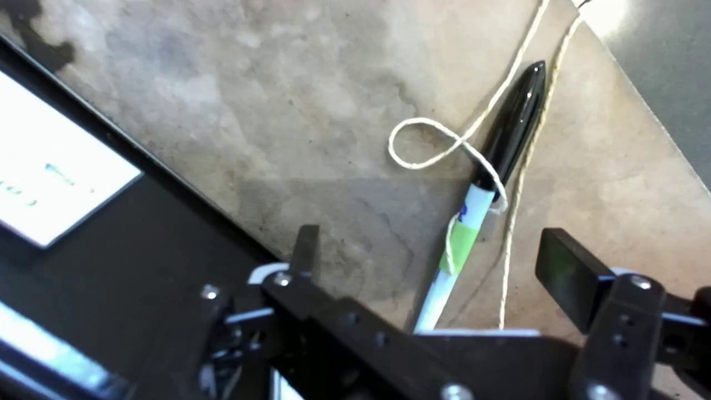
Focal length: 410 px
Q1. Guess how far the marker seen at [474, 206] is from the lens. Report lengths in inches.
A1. Roughly 7.2 in.

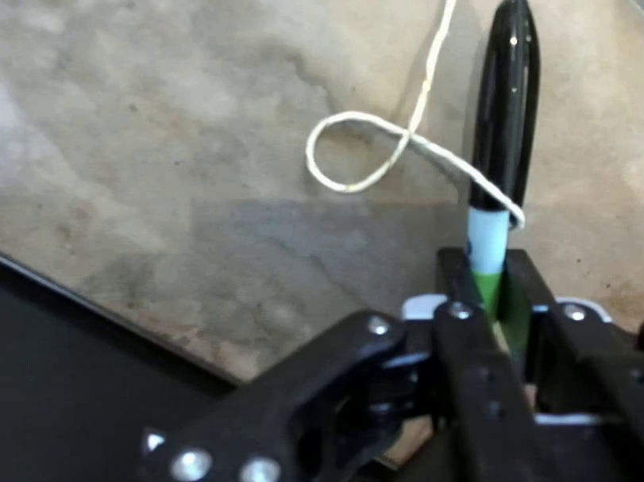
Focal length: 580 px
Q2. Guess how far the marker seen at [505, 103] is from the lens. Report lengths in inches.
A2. Roughly 5.6 in.

